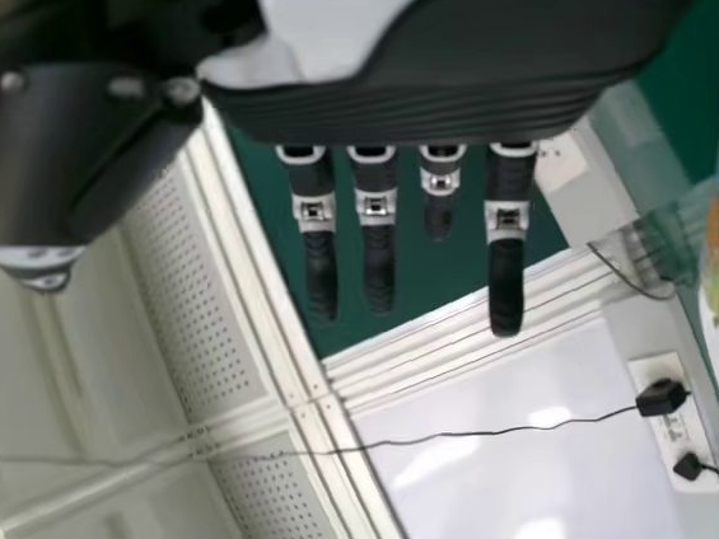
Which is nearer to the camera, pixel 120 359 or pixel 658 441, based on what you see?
pixel 658 441

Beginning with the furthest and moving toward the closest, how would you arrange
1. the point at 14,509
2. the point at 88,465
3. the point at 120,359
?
the point at 120,359
the point at 88,465
the point at 14,509

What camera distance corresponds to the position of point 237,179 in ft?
2.763

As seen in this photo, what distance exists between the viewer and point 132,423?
0.825 m

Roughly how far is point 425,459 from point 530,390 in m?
0.212

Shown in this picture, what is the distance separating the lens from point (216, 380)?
91.7 cm

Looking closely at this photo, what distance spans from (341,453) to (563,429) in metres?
0.373

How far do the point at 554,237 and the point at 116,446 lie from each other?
2.680 ft

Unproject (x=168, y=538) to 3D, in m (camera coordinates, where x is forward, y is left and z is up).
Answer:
(0.749, 0.350, -0.480)

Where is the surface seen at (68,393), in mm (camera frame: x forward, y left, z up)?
(727, 503, -210)

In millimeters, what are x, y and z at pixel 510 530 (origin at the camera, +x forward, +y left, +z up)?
(694, -243, -432)

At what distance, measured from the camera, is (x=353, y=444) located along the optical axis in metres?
0.803

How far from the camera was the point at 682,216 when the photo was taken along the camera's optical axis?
1.759 ft

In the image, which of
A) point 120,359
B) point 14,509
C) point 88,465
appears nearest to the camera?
point 14,509

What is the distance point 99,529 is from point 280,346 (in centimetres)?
44.2

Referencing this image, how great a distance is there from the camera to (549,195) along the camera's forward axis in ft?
2.067

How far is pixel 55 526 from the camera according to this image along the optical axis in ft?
1.898

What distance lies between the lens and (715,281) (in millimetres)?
165

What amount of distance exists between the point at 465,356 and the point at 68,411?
66.8cm

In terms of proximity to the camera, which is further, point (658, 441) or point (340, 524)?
point (340, 524)

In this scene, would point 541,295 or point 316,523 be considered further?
point 316,523

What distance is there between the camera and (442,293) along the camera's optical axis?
29.18 inches

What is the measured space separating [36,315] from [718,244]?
0.905 meters
